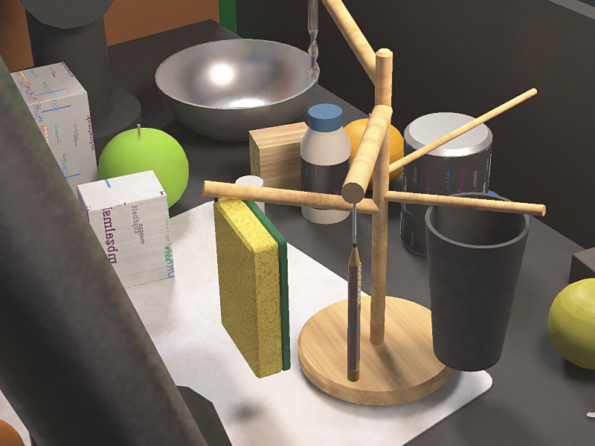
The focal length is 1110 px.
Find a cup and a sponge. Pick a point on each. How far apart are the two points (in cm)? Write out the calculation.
Cup: at (472, 280), depth ≈ 73.3 cm
Sponge: at (253, 285), depth ≈ 72.9 cm
Gap in the image plane ≈ 14.4 cm
Depth gap = 73.3 − 72.9 = 0.4 cm
Straight-line distance = √(gap in the image plane² + depth gap²) = √(14.4² + 0.4²) = 14.4 cm
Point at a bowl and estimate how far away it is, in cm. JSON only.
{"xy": [236, 86], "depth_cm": 122.7}
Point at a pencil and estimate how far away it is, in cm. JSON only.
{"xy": [354, 315], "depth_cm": 66.8}
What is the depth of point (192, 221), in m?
1.025
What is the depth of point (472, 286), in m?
0.736
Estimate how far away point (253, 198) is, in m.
0.763
